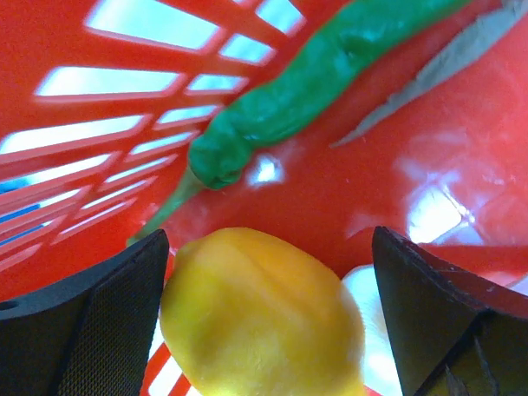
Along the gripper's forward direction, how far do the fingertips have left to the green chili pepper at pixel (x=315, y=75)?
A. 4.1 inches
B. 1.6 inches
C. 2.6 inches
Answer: B
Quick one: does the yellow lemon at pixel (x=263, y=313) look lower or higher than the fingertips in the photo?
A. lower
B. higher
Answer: A
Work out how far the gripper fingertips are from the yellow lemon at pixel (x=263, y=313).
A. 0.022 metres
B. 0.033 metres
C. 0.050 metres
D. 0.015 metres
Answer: B
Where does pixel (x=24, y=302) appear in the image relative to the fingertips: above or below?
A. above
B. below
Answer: B
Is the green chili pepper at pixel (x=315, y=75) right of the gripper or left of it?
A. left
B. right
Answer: B
